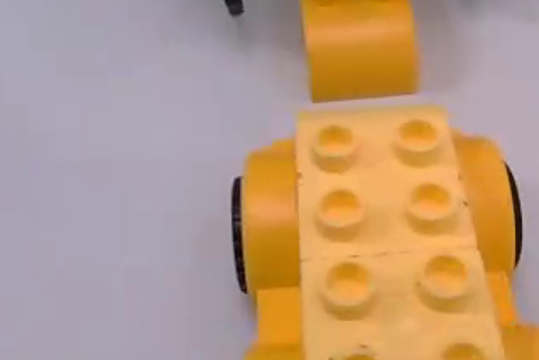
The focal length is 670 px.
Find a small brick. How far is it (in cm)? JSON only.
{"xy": [357, 26], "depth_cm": 18.8}
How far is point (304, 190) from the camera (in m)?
0.125
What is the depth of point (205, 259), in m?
0.163
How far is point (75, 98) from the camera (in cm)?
19.9
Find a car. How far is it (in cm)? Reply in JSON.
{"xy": [404, 357], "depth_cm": 10.4}
